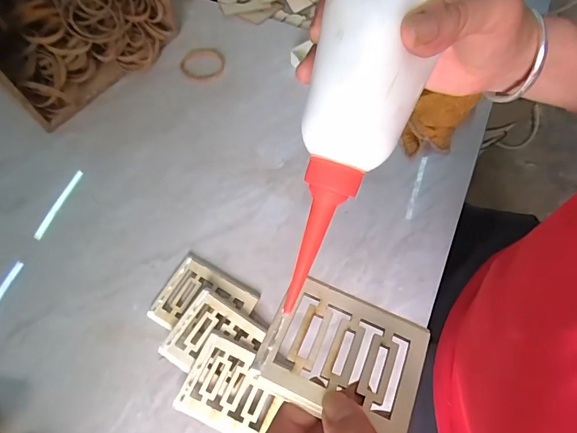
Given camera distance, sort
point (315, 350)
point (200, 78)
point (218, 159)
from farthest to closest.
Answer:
1. point (200, 78)
2. point (218, 159)
3. point (315, 350)

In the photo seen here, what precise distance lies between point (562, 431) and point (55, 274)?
1.297 ft

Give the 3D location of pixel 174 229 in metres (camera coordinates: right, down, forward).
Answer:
(-0.112, 0.013, 0.392)

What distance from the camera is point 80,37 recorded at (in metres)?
0.42

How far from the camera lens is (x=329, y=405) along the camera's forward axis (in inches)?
7.37

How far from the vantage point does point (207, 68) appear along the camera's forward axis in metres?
0.48

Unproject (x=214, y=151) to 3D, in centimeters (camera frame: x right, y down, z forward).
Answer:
(-8.0, -7.0, 43.0)

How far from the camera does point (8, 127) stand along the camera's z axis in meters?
0.46

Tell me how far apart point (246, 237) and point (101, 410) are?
19.1 centimetres

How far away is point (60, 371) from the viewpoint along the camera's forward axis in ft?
1.12

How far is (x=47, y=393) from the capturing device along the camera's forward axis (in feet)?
1.10

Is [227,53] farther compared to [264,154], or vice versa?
[227,53]

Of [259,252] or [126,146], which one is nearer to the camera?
[259,252]

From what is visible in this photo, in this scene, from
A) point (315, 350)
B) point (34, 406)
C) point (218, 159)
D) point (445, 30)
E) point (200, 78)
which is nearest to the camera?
point (445, 30)

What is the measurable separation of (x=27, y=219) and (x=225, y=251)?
0.20 m

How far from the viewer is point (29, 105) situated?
0.41m

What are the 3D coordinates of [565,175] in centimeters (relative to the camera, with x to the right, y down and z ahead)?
(86.0, -12.8, 123.2)

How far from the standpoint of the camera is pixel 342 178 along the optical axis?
200mm

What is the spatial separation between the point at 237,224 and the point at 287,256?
6.1 cm

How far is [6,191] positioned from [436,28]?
441 mm

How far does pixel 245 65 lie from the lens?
47.8cm

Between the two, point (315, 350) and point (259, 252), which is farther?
point (259, 252)

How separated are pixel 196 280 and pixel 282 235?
9.2cm
